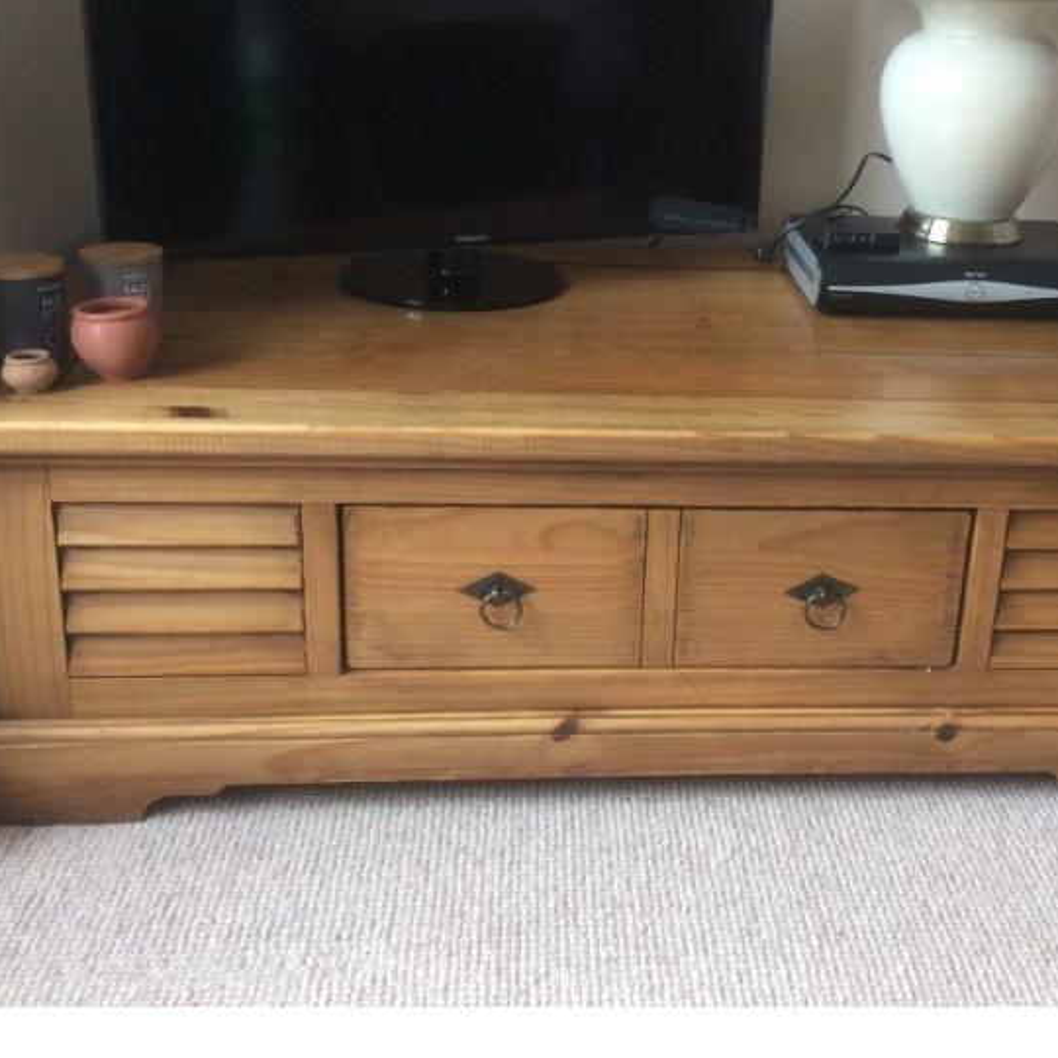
Q1. What distance separates the table lamp at <988, 34> from the black set top box at <953, 271>?
A1. ~0.26 m

Q2. Judging from the image, how far is the dark grey candle jar at <24, 304> from the gold lamp base ring at <959, 230>?
A2. ~0.99 m

Q3. camera to the dark grey candle jar at <24, 304> distance pls
A3. ~1.91 m

Q4. Where along the depth axis is the table lamp at <988, 34>, counting from the camera?
A4. ~2.21 m

